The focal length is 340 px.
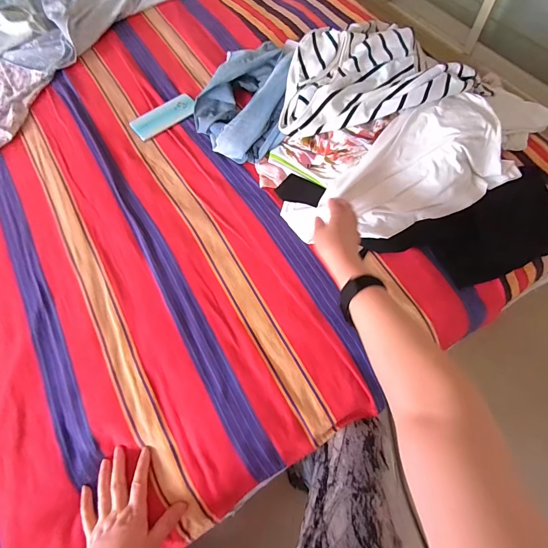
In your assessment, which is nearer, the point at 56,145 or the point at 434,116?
the point at 434,116

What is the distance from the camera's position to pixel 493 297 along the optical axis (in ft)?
1.960

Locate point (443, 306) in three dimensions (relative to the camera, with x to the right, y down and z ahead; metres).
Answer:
(0.295, 0.056, 0.573)

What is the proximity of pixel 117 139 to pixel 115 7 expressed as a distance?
0.505 m

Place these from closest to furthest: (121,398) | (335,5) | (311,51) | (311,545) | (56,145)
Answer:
(311,545)
(121,398)
(311,51)
(56,145)
(335,5)

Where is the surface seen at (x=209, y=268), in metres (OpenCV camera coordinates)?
(-0.116, -0.010, 0.613)

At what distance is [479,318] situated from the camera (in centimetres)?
59.2

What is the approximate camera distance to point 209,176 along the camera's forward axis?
701mm

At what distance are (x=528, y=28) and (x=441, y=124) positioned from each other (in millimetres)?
1040

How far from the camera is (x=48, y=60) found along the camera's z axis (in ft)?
2.890

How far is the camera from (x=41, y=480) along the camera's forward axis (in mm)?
488

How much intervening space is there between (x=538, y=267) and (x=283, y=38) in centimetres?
81.0

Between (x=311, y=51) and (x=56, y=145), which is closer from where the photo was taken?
(x=311, y=51)

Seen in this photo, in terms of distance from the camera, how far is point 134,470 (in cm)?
48.5

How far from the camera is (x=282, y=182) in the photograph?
0.679 metres

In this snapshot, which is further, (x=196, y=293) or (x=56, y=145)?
(x=56, y=145)

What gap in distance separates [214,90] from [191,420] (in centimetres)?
67.5

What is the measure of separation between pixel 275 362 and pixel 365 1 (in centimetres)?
195.5

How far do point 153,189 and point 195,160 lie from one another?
0.109 meters

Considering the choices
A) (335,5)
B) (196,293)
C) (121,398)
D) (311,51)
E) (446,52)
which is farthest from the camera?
(446,52)

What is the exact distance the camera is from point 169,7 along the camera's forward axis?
0.997 metres

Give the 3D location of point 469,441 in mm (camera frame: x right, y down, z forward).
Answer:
(148, 127, 251)

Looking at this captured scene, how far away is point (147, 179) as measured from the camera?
704 mm
